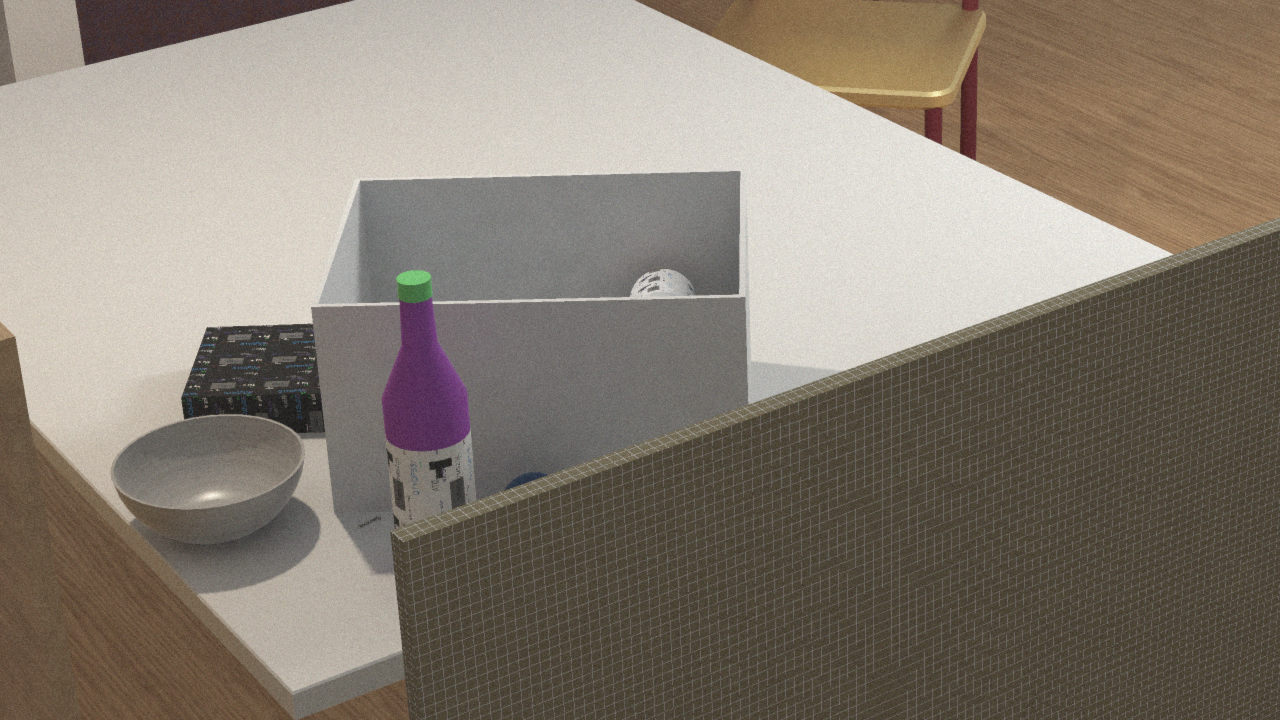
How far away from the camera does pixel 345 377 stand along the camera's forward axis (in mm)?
2416

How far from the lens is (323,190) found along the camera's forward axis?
318.8 cm

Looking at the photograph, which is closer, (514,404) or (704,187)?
(514,404)

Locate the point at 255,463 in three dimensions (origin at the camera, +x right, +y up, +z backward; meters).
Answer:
(-0.375, -0.101, -2.522)

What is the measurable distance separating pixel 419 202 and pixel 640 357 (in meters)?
0.379

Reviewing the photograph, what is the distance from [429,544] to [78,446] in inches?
33.35

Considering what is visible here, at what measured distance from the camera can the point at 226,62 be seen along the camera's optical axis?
3.609 m

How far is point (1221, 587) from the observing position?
7.972ft

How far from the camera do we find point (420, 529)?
189.1 cm

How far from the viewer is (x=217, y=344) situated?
271.7 centimetres

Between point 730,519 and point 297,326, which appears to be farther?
point 297,326

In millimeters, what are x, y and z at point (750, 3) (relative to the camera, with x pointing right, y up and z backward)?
(190, 613, -4449)

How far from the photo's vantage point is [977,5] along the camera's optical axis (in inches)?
171.99

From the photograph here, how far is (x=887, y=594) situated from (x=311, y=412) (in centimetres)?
71.2

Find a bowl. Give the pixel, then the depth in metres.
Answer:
(209, 476), 2.525 metres

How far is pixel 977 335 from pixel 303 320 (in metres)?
0.981

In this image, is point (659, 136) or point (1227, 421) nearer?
point (1227, 421)

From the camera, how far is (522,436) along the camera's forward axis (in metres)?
2.438
